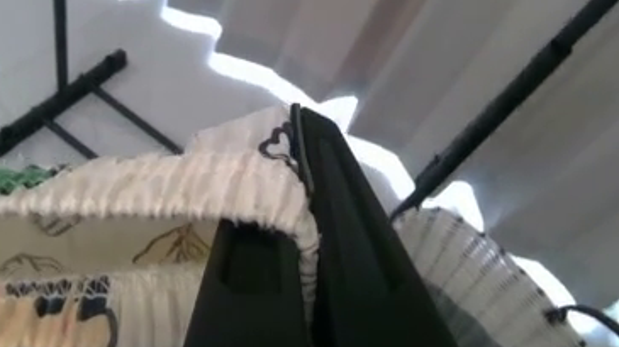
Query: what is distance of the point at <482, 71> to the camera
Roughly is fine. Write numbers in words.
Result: one thousand one hundred fifty-two millimetres
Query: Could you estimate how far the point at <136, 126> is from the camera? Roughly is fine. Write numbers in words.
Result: one thousand two hundred forty-four millimetres
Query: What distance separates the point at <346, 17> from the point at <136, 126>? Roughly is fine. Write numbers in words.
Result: five hundred forty-four millimetres
